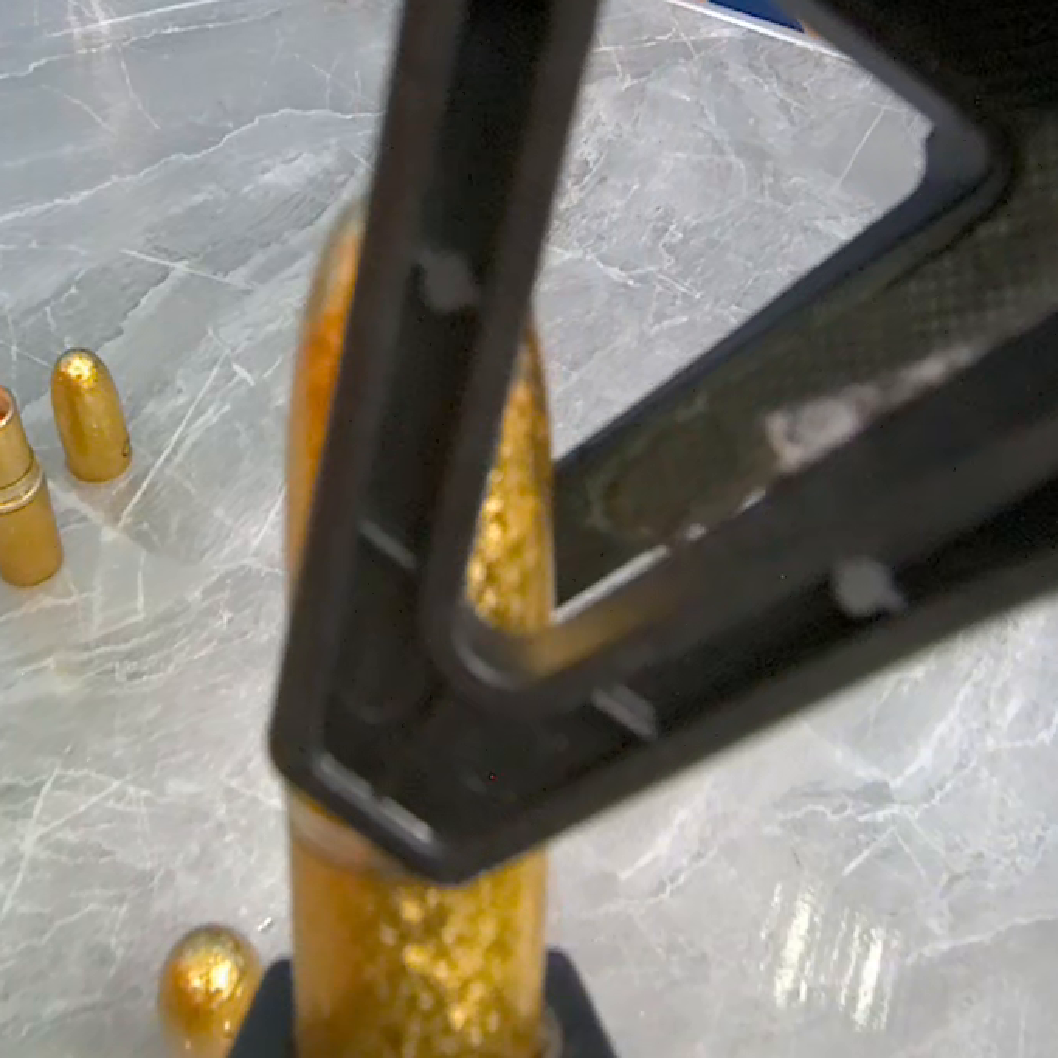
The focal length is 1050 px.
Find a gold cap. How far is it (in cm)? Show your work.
Position in the image: (87, 405)
Edge pixels: (73, 350), (104, 481)
Size in pixels = sqrt((104 - 73)^2 + (481 - 350)^2) = 135 px
Physical size ≈ 3.9 cm
Distance from the camera = focal length * physical size / size in pixels = 1050 * 3.9 / 135 = 30.3 cm
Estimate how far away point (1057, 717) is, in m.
0.285
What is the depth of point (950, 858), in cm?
25.9
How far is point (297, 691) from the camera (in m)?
0.067
